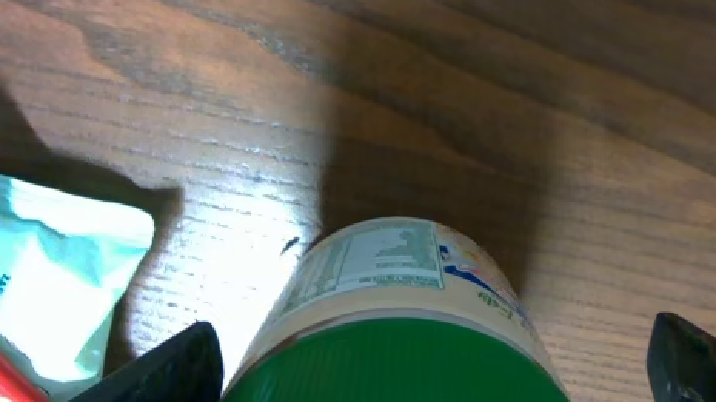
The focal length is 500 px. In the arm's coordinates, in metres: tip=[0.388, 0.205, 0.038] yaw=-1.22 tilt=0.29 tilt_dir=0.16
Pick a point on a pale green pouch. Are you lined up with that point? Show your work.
Pale green pouch: pixel (36, 273)
Spot straight below the gripper: (417, 279)
Gap right in the picture ≈ -0.090 m
Gap up in the picture ≈ 0.010 m
Picture right, in the arm's axes = (cos(yaw), sin(yaw)) = (cos(-1.22), sin(-1.22)) = (0.344, -0.939)
Picture up, in the arm's axes = (-sin(yaw), cos(yaw)) = (0.939, 0.344)
Move = gap right × picture right + gap up × picture up = -0.090 × (0.344, -0.939) + 0.010 × (0.939, 0.344) = (-0.022, 0.088) m
Goal = tip + move = (0.388, 0.205) + (-0.022, 0.088) = (0.366, 0.293) m
Length of the move = √((-0.022)² + 0.088²) = 0.091 m
Lined up (within 0.02 m)? 0.091 ≥ 0.02, so no
